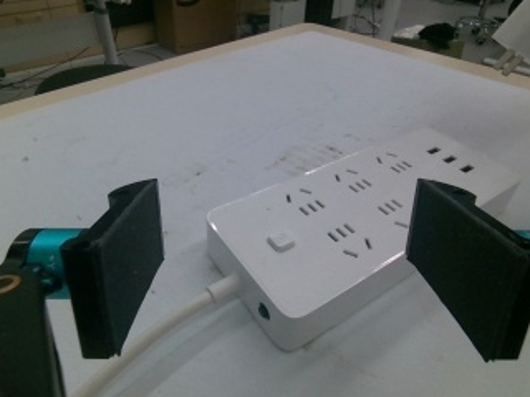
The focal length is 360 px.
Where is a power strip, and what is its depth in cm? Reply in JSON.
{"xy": [308, 237], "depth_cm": 20.1}
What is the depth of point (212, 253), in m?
0.217
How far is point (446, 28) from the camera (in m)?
2.032
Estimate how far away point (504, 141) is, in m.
0.351
